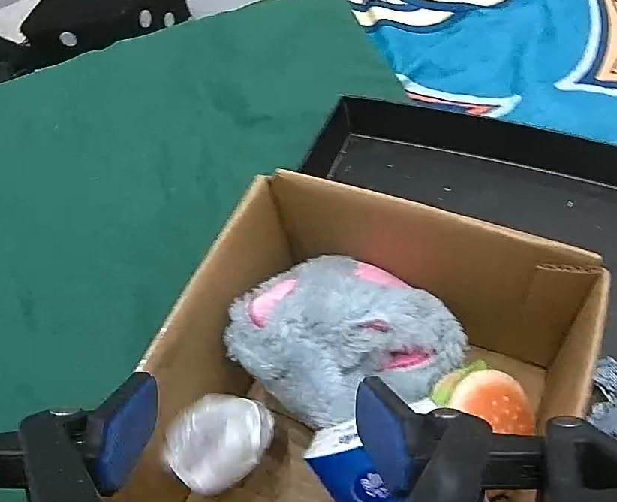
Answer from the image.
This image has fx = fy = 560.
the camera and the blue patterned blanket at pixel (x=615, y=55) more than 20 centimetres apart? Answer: Yes
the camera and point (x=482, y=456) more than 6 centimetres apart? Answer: Yes
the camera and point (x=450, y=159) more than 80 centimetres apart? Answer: No
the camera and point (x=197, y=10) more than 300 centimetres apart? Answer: No
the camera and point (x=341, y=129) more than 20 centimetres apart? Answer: Yes
